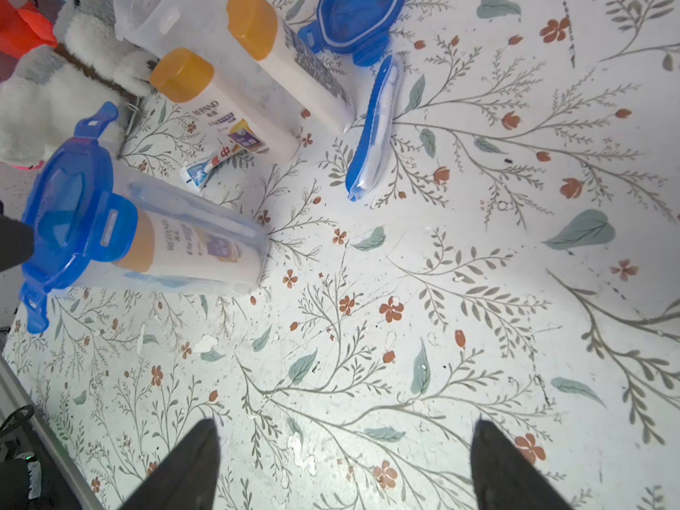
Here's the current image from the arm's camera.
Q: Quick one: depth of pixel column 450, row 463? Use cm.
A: 22.1 cm.
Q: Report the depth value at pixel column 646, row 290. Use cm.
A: 18.5 cm.
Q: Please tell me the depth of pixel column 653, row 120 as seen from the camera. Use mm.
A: 194 mm.
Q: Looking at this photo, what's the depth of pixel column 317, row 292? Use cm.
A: 28.8 cm.
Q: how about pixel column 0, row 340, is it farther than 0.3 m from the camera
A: Yes.
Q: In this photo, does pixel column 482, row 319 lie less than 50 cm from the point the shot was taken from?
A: Yes.
